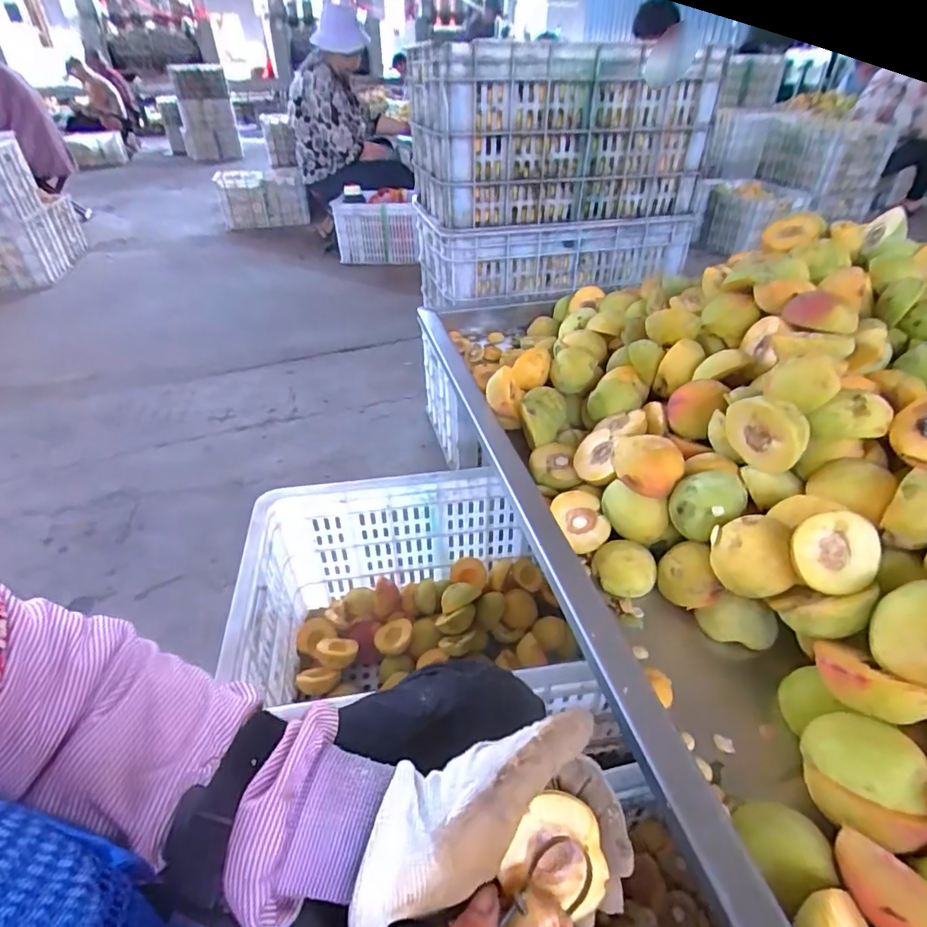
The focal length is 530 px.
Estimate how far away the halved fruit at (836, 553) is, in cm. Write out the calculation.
Endpoints: (790, 553), (882, 553)
True span ~ 6.3 cm
Span in pixels = 882 - 790 = 92 px
Distance from the camera = focal length * true span / span in pixels = 530 * 6.3 / 92 = 36.3 cm
